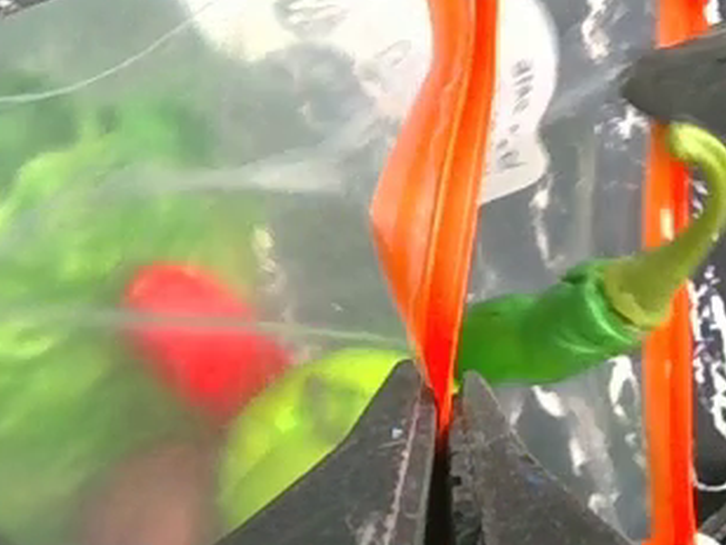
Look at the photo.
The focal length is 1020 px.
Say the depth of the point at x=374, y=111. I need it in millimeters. 474 mm
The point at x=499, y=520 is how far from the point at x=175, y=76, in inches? 14.3 in
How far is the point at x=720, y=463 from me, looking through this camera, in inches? 21.6 in
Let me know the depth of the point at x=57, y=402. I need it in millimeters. 371 mm
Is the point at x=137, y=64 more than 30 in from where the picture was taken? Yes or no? No
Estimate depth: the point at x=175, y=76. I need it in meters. 0.424 m
